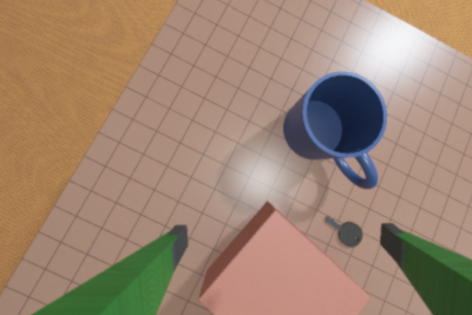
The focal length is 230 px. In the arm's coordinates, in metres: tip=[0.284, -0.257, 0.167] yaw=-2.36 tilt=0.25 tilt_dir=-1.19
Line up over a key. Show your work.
Key: pixel (347, 233)
Where the gripper would land: (257, 195)
Error right in the image ≈ 0.095 m
Error up in the image ≈ -0.041 m
Image right, in the arm's axes = (cos(yaw), sin(yaw)) = (cos(-2.36), sin(-2.36)) = (-0.710, -0.704)
Image up, in the arm's axes = (-sin(yaw), cos(yaw)) = (0.704, -0.710)
Move = error right × image right + error up × image up = 0.095 × (-0.710, -0.704) + (-0.041) × (0.704, -0.710) = (-0.096, -0.038) m
Goal = tip + move = (0.284, -0.257) + (-0.096, -0.038) = (0.188, -0.295) m
Length of the move = √((-0.096)² + (-0.038)²) = 0.103 m
Already lined up (within 0.02 m)? 0.103 ≥ 0.02, so no
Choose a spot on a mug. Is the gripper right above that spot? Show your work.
Mug: pixel (339, 124)
Where the gripper would land: (257, 195)
Error right in the image ≈ 0.091 m
Error up in the image ≈ 0.076 m
Image right, in the arm's axes = (cos(yaw), sin(yaw)) = (cos(-2.36), sin(-2.36)) = (-0.710, -0.704)
Image up, in the arm's axes = (-sin(yaw), cos(yaw)) = (0.704, -0.710)
Move = error right × image right + error up × image up = 0.091 × (-0.710, -0.704) + 0.076 × (0.704, -0.710) = (-0.011, -0.118) m
Goal = tip + move = (0.284, -0.257) + (-0.011, -0.118) = (0.273, -0.375) m
Length of the move = √((-0.011)² + (-0.118)²) = 0.119 m
Lined up (within 0.02 m)? 0.119 ≥ 0.02, so no
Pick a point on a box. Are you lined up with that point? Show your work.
Box: pixel (281, 293)
Where the gripper would land: (257, 195)
Error right in the image ≈ 0.014 m
Error up in the image ≈ -0.070 m
Image right, in the arm's axes = (cos(yaw), sin(yaw)) = (cos(-2.36), sin(-2.36)) = (-0.710, -0.704)
Image up, in the arm's axes = (-sin(yaw), cos(yaw)) = (0.704, -0.710)
Move = error right × image right + error up × image up = 0.014 × (-0.710, -0.704) + (-0.070) × (0.704, -0.710) = (-0.059, 0.040) m
Goal = tip + move = (0.284, -0.257) + (-0.059, 0.040) = (0.225, -0.217) m
Length of the move = √((-0.059)² + 0.040²) = 0.071 m
Lined up (within 0.02 m)? 0.071 ≥ 0.02, so no
